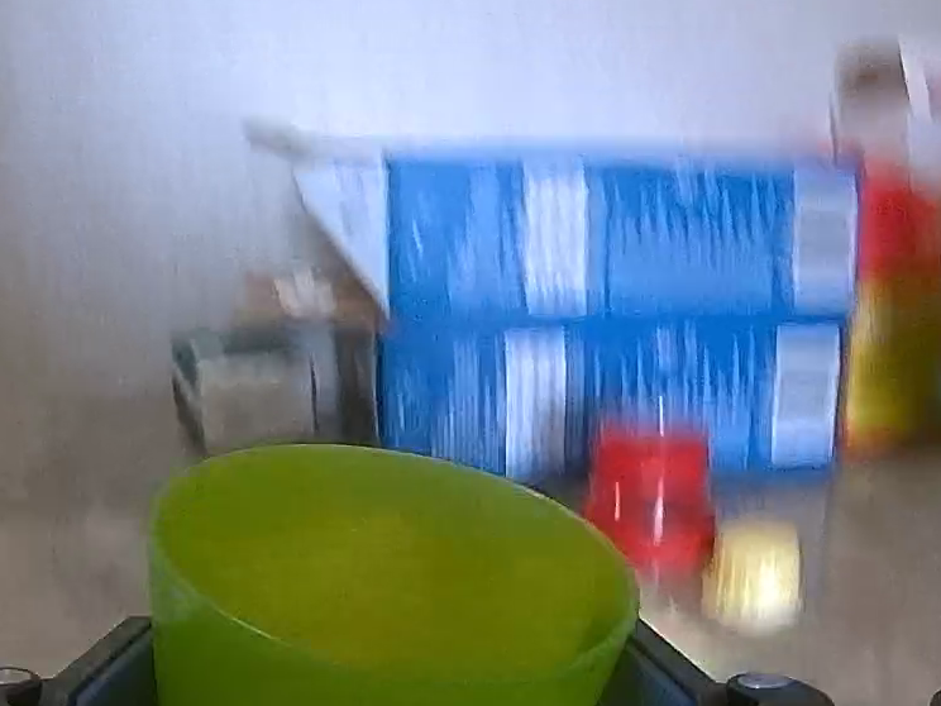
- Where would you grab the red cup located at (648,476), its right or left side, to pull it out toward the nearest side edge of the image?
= right
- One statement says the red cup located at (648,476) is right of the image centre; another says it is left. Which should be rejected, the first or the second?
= the second
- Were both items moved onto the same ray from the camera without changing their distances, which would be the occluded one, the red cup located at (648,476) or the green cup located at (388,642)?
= the red cup
